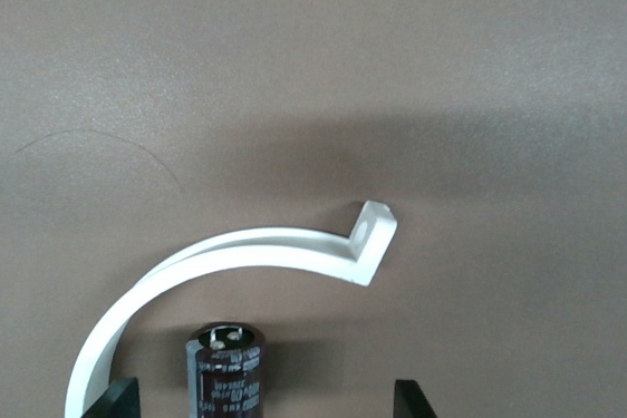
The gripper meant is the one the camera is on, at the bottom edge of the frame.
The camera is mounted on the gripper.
1. How far do the arm's fingertips sit from the curved white plastic strip at (350, 258)? Answer in centimeters.
6.5 centimetres
2. How far do the arm's fingertips sit from the dark electrolytic capacitor at (224, 352)? Answer in centimeters.
2.7 centimetres
